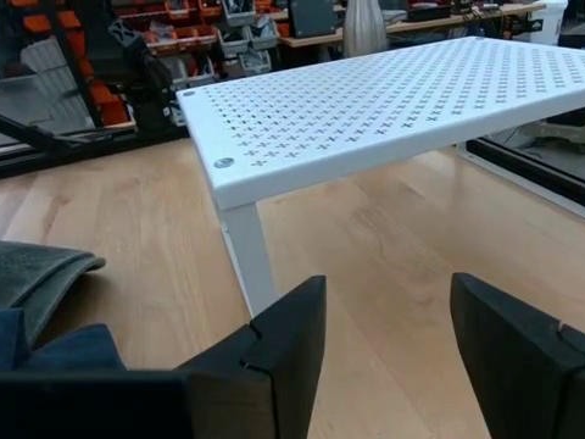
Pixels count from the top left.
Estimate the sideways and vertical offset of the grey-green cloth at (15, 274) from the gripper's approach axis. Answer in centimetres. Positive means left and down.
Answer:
24.8, 7.6
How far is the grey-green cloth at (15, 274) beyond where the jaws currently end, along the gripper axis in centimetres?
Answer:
14.8
